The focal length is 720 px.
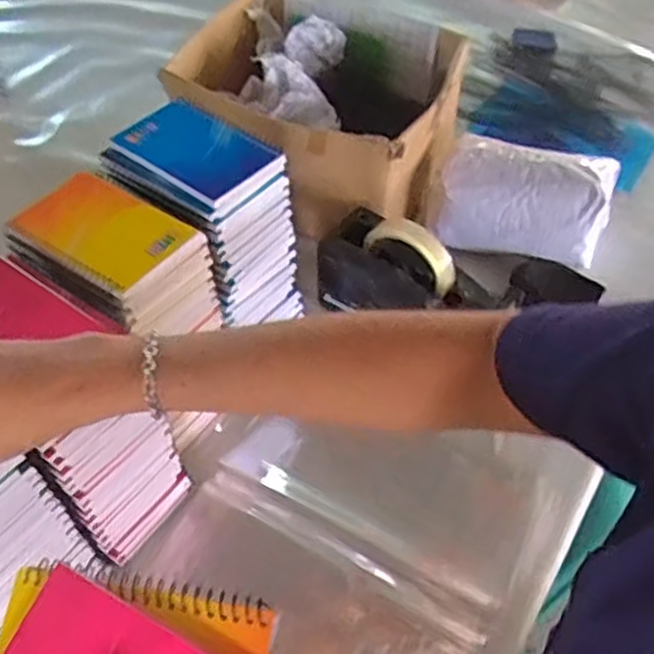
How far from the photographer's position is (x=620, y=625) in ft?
0.901

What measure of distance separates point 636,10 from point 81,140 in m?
0.876

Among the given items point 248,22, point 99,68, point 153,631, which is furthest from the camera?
point 99,68

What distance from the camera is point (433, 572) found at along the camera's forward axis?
0.578 metres

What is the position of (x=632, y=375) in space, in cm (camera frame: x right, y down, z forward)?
(12.7, 2.0, 29.9)

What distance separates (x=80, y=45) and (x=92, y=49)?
2.4cm

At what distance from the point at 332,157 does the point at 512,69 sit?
1.443ft

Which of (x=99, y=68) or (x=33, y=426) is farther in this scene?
(x=99, y=68)

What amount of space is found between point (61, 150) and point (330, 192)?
409 mm

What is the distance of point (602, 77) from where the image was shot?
1.008 m

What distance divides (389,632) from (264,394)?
0.950ft

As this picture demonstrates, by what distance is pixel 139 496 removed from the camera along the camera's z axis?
57.6cm

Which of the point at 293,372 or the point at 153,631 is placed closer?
the point at 153,631

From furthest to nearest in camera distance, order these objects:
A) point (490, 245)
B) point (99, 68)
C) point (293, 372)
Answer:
point (99, 68)
point (490, 245)
point (293, 372)

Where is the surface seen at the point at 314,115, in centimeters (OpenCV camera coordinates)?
(-1.3, -22.9, 77.9)

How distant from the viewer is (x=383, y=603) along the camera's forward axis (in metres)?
0.572

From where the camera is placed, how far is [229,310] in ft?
2.051

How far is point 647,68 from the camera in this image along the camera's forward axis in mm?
1024

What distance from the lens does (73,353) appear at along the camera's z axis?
0.361m

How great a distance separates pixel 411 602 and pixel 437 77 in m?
0.585

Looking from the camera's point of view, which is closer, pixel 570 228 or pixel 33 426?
pixel 33 426

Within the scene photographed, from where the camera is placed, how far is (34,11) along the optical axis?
1.160 m

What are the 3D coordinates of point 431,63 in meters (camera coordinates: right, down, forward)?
(0.122, -0.307, 0.838)
